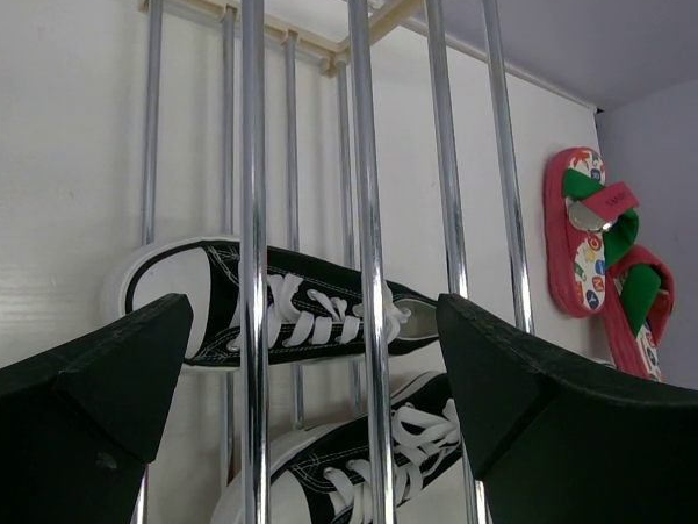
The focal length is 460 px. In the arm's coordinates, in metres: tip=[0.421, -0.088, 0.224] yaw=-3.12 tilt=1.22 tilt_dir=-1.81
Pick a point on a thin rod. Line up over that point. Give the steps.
Thin rod: pixel (358, 23)
Going straight down, the gripper lands at: (150, 338)
Gap right in the image ≈ 0.035 m
Gap up in the image ≈ 0.137 m
Image right, in the arm's axes = (cos(yaw), sin(yaw)) = (cos(-3.12), sin(-3.12)) = (-1.000, -0.022)
Image up, in the arm's axes = (-sin(yaw), cos(yaw)) = (0.022, -1.000)
Move = gap right * image right + gap up * image up = 0.035 * (-1.000, -0.022) + 0.137 * (0.022, -1.000) = (-0.032, -0.138) m
Target = tip + move = (0.421, -0.088) + (-0.032, -0.138) = (0.389, -0.226) m
Length of the move = sqrt((-0.032)^2 + (-0.138)^2) = 0.142 m
Lined up before the move (within 0.02 m)? 0.142 >= 0.02, so no
